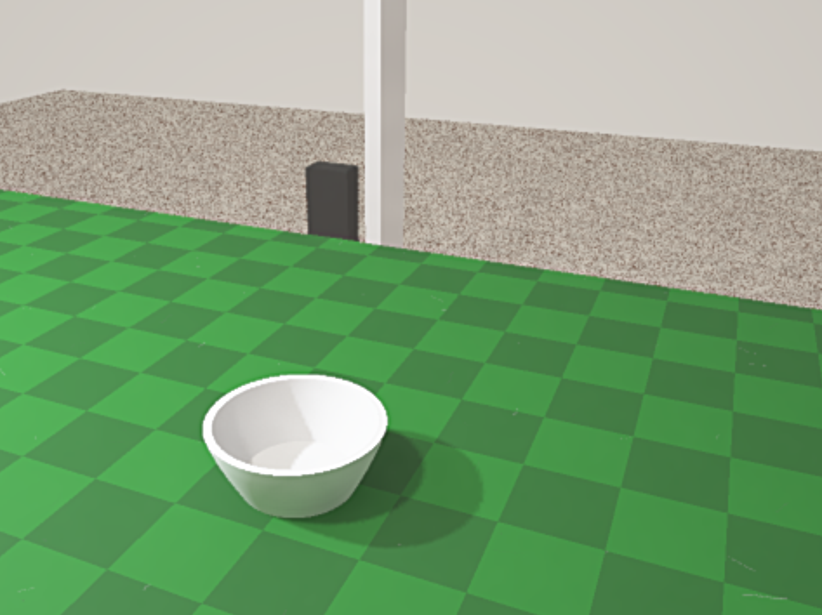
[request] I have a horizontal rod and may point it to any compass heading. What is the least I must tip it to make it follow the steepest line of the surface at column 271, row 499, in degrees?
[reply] 66
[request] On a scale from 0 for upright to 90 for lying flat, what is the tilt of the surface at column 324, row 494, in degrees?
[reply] 24
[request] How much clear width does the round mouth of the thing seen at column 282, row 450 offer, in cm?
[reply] 8
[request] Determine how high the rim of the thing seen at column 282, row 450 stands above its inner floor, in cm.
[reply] 3
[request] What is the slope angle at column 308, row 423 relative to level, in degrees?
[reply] 65
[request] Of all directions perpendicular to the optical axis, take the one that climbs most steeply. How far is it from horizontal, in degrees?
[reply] 65
